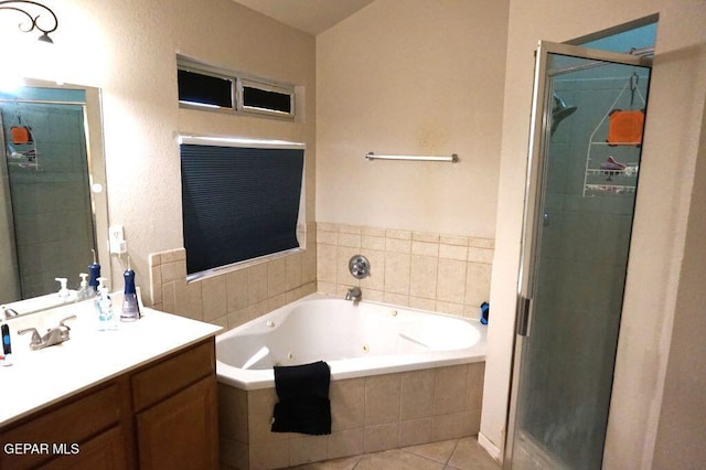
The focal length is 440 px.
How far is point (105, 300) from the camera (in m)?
1.886
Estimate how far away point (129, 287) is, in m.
1.963
